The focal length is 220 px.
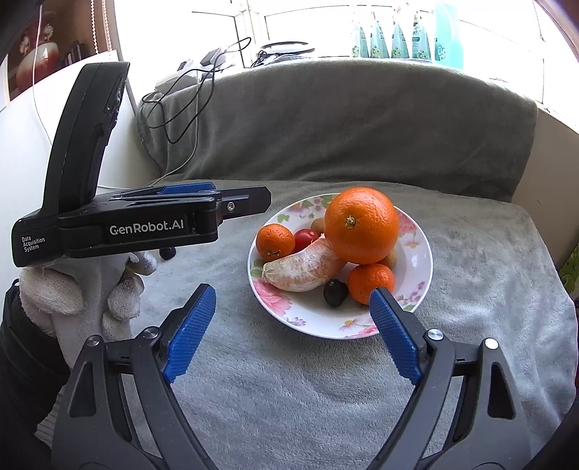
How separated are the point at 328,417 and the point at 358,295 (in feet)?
0.345

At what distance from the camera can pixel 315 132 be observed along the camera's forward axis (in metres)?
0.335

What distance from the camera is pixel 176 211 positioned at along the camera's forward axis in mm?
92

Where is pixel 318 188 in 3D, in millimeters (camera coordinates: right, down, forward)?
(42, -61, 336)

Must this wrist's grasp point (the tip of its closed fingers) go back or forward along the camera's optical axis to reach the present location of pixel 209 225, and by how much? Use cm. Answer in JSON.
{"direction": "back", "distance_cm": 2.9}

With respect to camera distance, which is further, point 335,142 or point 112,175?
point 112,175

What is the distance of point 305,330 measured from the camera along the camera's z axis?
0.498 ft

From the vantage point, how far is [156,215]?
0.087 metres

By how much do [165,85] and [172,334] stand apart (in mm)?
541

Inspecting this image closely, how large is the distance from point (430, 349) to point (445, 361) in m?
0.010

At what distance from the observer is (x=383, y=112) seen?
27.6 centimetres

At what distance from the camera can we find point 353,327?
15.4cm

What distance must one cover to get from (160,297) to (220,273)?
84mm

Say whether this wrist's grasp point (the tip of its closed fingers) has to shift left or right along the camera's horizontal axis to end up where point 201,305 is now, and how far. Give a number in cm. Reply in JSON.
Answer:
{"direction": "left", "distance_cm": 4.4}

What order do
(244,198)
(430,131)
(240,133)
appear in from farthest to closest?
(240,133) > (430,131) > (244,198)

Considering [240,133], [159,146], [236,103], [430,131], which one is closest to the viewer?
[430,131]

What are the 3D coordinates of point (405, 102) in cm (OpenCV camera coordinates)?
(16.5, -18.1, 25.2)

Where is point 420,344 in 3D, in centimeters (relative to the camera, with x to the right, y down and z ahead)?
(4.8, 4.3, 6.5)

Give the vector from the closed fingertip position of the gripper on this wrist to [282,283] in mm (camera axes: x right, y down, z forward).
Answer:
(-8, 11, 60)

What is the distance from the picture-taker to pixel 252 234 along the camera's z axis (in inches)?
11.38

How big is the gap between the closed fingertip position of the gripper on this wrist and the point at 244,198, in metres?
0.063

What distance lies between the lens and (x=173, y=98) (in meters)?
0.359

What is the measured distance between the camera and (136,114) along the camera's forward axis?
40.0cm

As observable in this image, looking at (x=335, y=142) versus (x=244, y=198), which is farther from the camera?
(x=335, y=142)

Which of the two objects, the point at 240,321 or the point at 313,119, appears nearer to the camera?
the point at 240,321

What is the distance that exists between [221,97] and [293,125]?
5.64 inches

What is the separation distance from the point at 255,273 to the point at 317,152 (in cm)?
24.0
